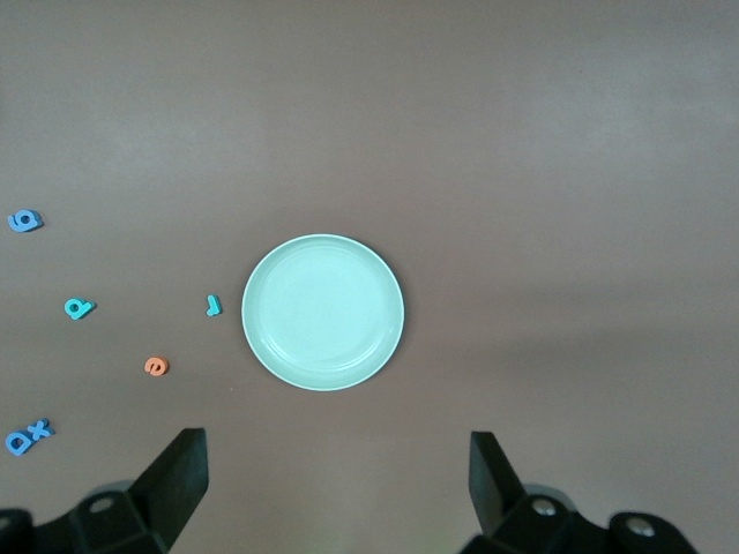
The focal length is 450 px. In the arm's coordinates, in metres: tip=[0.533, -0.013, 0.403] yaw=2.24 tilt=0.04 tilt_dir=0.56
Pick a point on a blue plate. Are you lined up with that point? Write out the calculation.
Blue plate: pixel (321, 306)
Spot straight below the gripper: (361, 277)
Error right in the image: about -0.052 m
Error up in the image: about -0.037 m
Image right, in the arm's axes = (cos(yaw), sin(yaw)) = (cos(2.24), sin(2.24)) = (-0.620, 0.784)
Image up, in the arm's axes = (-sin(yaw), cos(yaw)) = (-0.784, -0.620)
Move = error right * image right + error up * image up = -0.052 * (-0.620, 0.784) + (-0.037) * (-0.784, -0.620) = (0.061, -0.018) m
Goal = tip + move = (0.533, -0.013) + (0.061, -0.018) = (0.594, -0.031) m
Distance to move = sqrt(0.061^2 + (-0.018)^2) = 0.064 m
Lined up (within 0.02 m)? 0.064 >= 0.02, so no
